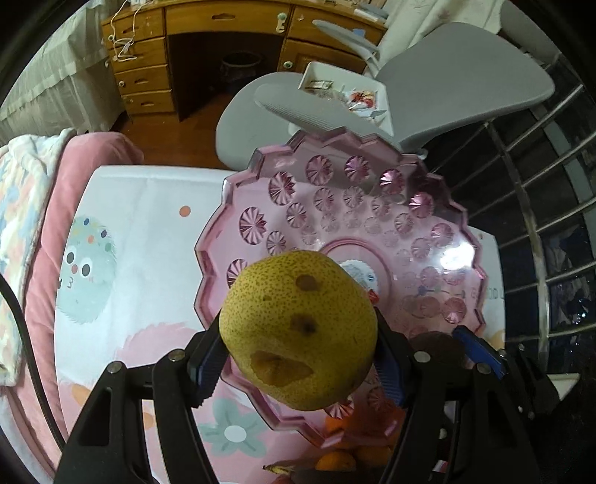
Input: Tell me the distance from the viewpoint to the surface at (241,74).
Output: The surface at (241,74) sits about 37.8 in away.
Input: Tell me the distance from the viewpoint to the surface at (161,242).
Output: The surface at (161,242) sits about 7.9 in away.
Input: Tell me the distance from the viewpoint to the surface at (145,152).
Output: The surface at (145,152) sits about 35.6 in away.
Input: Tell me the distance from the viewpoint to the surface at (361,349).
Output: The surface at (361,349) sits about 2.9 in away.
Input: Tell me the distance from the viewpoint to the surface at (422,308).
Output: The surface at (422,308) sits about 8.6 in away.
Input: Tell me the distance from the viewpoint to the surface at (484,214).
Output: The surface at (484,214) sits about 18.6 in away.
